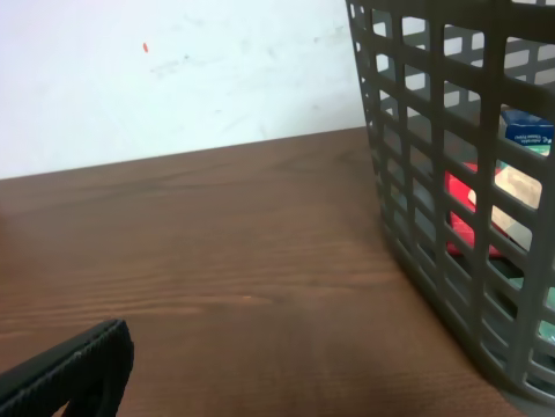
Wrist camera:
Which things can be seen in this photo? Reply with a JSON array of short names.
["plastic basket", "red item", "blue item", "beige item", "wooden surface", "pale wall", "black gripper finger"]
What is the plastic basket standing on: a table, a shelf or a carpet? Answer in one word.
Table
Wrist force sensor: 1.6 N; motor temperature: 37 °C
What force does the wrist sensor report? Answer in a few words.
1.6 N
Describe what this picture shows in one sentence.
A dark slatted plastic basket holding a few colourful items stands on a brown wooden surface against a pale wall, with a black gripper finger at the lower left.
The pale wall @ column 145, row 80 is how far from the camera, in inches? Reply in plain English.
Seen from the camera, the pale wall @ column 145, row 80 lies at a depth of 22.5 inches.
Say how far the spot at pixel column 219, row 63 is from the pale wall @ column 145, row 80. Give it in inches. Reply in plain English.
The pale wall @ column 145, row 80 lies at a distance from the spot at pixel column 219, row 63 of about 4.5 inches.
